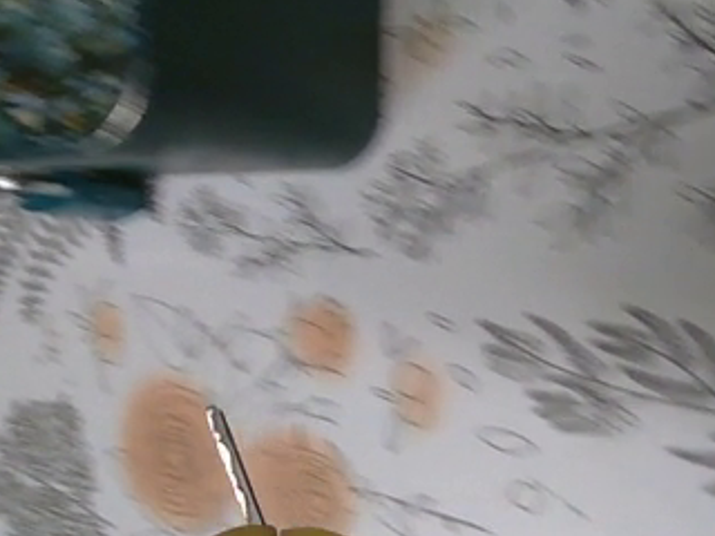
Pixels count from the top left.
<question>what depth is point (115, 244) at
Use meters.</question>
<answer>0.239 meters</answer>
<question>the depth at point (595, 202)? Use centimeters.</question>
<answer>16.8 centimeters</answer>
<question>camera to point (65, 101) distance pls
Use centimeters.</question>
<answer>13.8 centimeters</answer>
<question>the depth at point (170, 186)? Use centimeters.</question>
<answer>22.7 centimeters</answer>
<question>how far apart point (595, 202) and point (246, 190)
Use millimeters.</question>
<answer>85 millimeters</answer>
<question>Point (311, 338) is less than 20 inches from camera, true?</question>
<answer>yes</answer>
